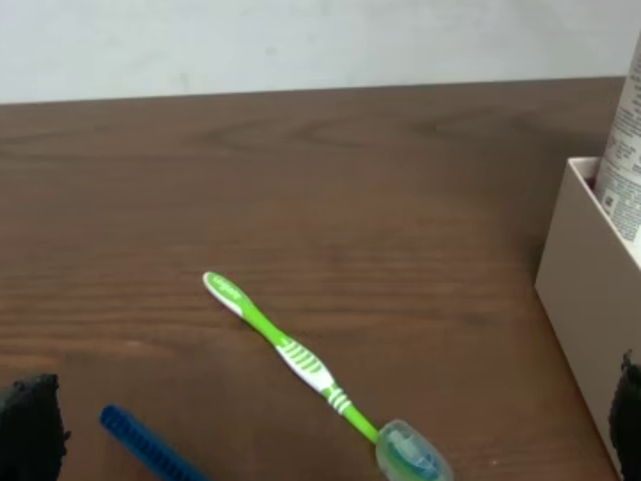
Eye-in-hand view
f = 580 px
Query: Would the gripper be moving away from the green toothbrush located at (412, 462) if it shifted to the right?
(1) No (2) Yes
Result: (1)
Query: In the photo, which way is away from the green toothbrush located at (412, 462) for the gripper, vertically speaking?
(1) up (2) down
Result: (1)
